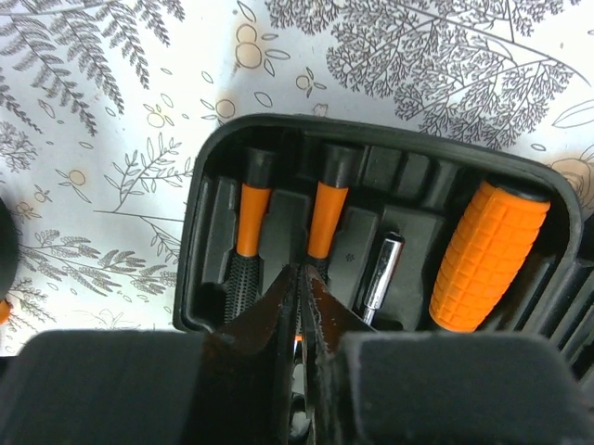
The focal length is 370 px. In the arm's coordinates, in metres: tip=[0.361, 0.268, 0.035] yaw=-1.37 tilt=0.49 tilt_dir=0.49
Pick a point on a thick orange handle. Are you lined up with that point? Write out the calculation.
Thick orange handle: at (254, 198)
Going straight down, the gripper lands at: (308, 241)
Error right in the picture ≈ -0.017 m
Error up in the picture ≈ 0.030 m
Picture right, in the arm's axes = (cos(yaw), sin(yaw)) = (cos(-1.37), sin(-1.37)) = (0.199, -0.980)
Picture up, in the arm's axes = (-sin(yaw), cos(yaw)) = (0.980, 0.199)
Move = error right × picture right + error up × picture up = -0.017 × (0.199, -0.980) + 0.030 × (0.980, 0.199) = (0.026, 0.023) m
Target = tip + move = (0.361, 0.268) + (0.026, 0.023) = (0.387, 0.291) m
Length of the move = √(0.026² + 0.023²) = 0.035 m
Lined up (within 0.02 m)? 0.035 ≥ 0.02, so no
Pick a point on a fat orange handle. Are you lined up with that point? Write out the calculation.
Fat orange handle: at (497, 229)
Going straight down, the gripper lands at: (308, 241)
Error right in the picture ≈ 0.070 m
Error up in the picture ≈ 0.025 m
Picture right, in the arm's axes = (cos(yaw), sin(yaw)) = (cos(-1.37), sin(-1.37)) = (0.199, -0.980)
Picture up, in the arm's axes = (-sin(yaw), cos(yaw)) = (0.980, 0.199)
Move = error right × picture right + error up × picture up = 0.070 × (0.199, -0.980) + 0.025 × (0.980, 0.199) = (0.038, -0.064) m
Target = tip + move = (0.361, 0.268) + (0.038, -0.064) = (0.399, 0.204) m
Length of the move = √(0.038² + (-0.064)²) = 0.074 m
Lined up (within 0.02 m)? 0.074 ≥ 0.02, so no
